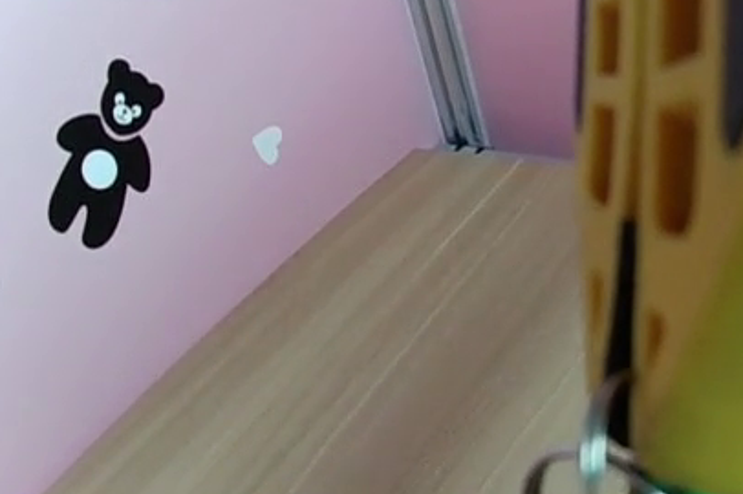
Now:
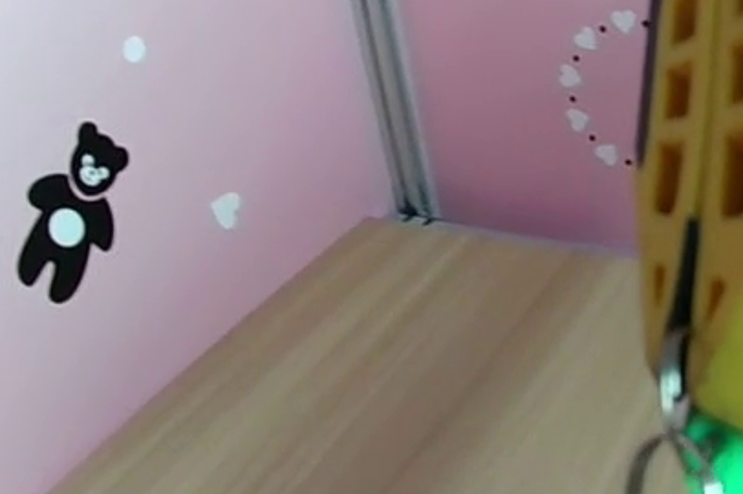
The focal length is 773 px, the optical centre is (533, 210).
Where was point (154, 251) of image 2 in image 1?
[193, 190]
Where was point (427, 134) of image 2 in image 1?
[473, 61]
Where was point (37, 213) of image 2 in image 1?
[68, 155]
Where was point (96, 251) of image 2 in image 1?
[131, 192]
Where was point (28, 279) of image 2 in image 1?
[60, 224]
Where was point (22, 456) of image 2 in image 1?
[60, 411]
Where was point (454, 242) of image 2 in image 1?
[505, 170]
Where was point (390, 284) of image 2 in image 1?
[441, 213]
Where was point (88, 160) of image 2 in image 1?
[121, 98]
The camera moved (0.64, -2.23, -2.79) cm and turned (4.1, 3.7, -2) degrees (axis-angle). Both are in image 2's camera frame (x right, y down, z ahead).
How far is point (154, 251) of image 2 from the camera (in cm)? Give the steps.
In image 1: (193, 190)
Lens distortion: too large to triangulate
Depth by eye ≈ 62.6 cm
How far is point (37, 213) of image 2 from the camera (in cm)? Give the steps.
In image 1: (68, 155)
Lens distortion: too large to triangulate
Depth by eye ≈ 51.7 cm
